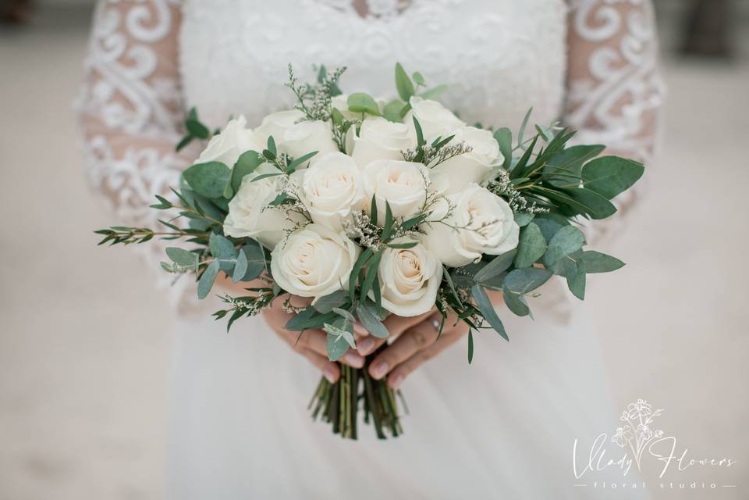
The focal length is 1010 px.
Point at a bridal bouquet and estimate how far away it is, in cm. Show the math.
Pixel: (385, 221)
Edges: (100, 233), (615, 209)
Apparent size = sqrt((615 - 100)^2 + (233 - 209)^2) = 516 px
Actual size ≈ 38.6 cm
Distance from the camera = focal length * actual size / apparent size = 1010 * 38.6 / 516 = 75.6 cm
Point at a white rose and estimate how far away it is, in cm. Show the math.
Pixel: (472, 228)
Edges: (426, 246), (512, 212)
Apparent size = sqrt((512 - 426)^2 + (246 - 212)^2) = 92 px
Actual size ≈ 6.7 cm
Distance from the camera = focal length * actual size / apparent size = 1010 * 6.7 / 92 = 73.6 cm
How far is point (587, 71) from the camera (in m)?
1.003
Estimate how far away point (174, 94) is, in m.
1.037
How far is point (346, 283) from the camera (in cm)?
73.8
